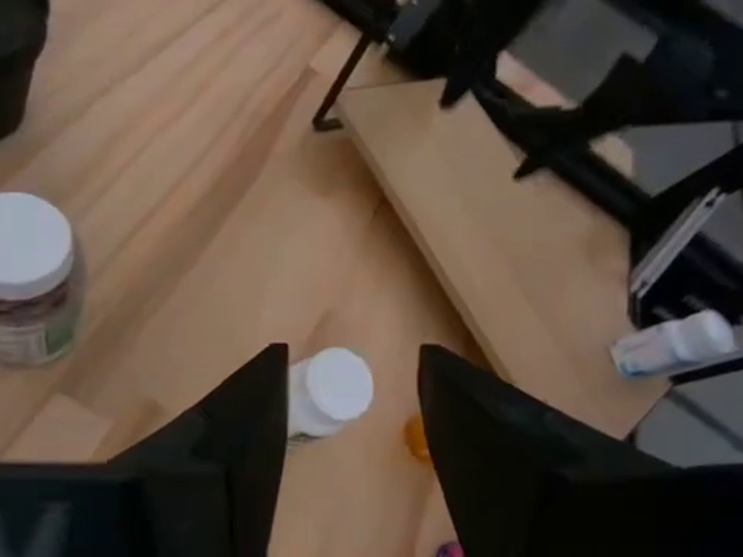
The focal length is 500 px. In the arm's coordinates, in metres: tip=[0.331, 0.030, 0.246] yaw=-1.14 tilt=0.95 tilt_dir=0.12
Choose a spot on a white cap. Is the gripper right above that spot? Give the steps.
White cap: pixel (11, 231)
Going straight down, the gripper lands at: (166, 506)
Offset right in the image ~ -0.105 m
Offset up in the image ~ 0.099 m
Image right, in the arm's axes = (cos(yaw), sin(yaw)) = (cos(-1.14), sin(-1.14)) = (0.418, -0.909)
Image up, in the arm's axes = (-sin(yaw), cos(yaw)) = (0.909, 0.418)
Move = offset right * image right + offset up * image up = -0.105 * (0.418, -0.909) + 0.099 * (0.909, 0.418) = (0.046, 0.137) m
Target = tip + move = (0.331, 0.030) + (0.046, 0.137) = (0.377, 0.167) m
Length of the move = sqrt(0.046**2 + 0.137**2) = 0.145 m
Lined up (within 0.02 m)? 0.145 >= 0.02, so no
